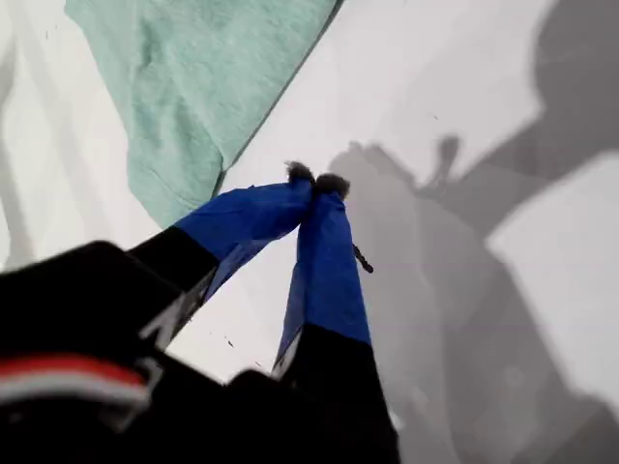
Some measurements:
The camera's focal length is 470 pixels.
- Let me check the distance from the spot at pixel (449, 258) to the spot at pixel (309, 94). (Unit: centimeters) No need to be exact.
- ~8cm
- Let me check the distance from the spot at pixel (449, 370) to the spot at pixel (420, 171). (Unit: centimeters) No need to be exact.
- ~8cm
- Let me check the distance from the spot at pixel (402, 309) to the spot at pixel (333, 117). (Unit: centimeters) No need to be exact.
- ~8cm
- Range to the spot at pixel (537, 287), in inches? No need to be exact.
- ~6in
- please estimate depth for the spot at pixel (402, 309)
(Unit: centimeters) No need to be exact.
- ~19cm
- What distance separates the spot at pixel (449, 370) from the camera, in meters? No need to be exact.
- ~0.18m
